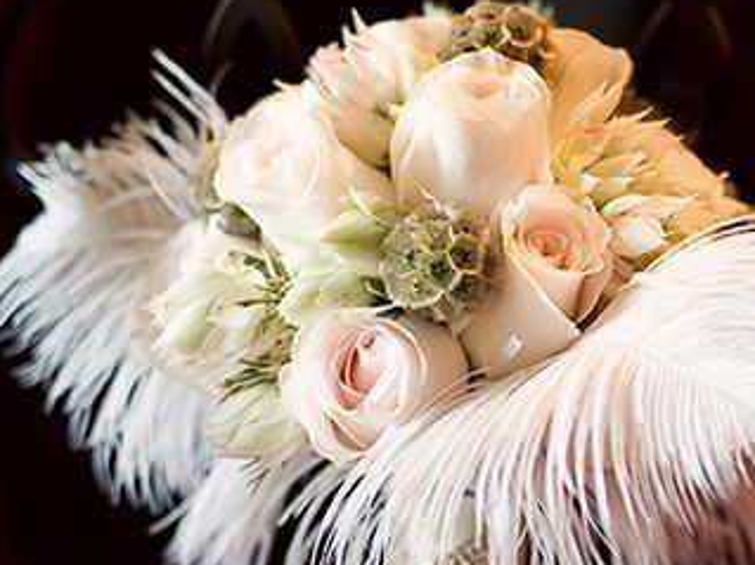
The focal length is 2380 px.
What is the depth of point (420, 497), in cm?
75.2
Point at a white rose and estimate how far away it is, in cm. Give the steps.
Location: (540, 282)
Opposite edges: (498, 377), (576, 202)
Span in the image = sqrt((576 - 498)**2 + (377 - 202)**2) = 192 px
True span ~ 6.1 cm
Distance = focal length * true span / span in the image = 2380 * 6.1 / 192 = 75.6 cm
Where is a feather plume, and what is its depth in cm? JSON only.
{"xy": [597, 436], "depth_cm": 73.5}
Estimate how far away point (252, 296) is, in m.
0.790
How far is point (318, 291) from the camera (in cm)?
77.1
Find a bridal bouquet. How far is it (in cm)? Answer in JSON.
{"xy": [455, 362], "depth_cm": 77.1}
